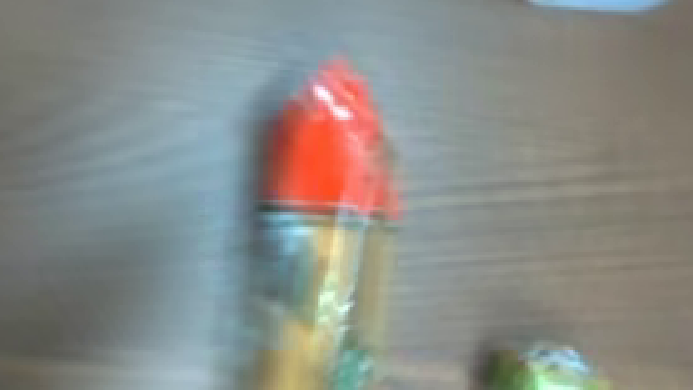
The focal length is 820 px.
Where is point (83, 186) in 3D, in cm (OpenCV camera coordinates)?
(-12.3, -0.4, 38.2)

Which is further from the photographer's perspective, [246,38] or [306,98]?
[246,38]

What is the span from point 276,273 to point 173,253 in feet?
0.20

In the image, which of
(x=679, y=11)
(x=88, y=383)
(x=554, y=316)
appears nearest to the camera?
(x=88, y=383)

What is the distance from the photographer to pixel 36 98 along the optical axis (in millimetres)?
376

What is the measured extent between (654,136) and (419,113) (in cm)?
14.9

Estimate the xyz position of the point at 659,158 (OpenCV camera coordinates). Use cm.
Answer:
(18.4, -2.2, 47.3)

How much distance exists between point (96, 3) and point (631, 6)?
29.5 cm

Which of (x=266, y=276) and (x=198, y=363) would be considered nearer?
(x=266, y=276)

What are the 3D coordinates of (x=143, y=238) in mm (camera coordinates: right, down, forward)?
(-96, 20, 389)

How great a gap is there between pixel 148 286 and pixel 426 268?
142mm

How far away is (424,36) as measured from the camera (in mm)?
432

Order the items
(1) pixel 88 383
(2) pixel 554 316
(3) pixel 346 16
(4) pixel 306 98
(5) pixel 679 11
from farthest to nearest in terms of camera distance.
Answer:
(5) pixel 679 11 → (2) pixel 554 316 → (3) pixel 346 16 → (1) pixel 88 383 → (4) pixel 306 98

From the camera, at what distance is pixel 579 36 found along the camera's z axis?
46.0cm

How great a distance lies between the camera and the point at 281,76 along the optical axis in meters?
0.41

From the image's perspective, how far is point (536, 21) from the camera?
452 mm

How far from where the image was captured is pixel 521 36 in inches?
17.69

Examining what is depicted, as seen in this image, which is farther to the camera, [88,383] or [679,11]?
[679,11]

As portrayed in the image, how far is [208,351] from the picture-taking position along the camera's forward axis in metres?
0.40

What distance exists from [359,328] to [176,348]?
0.296 ft

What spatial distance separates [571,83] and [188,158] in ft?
0.72

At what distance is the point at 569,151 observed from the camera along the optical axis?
0.46 m

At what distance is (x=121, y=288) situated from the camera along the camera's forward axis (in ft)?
1.27
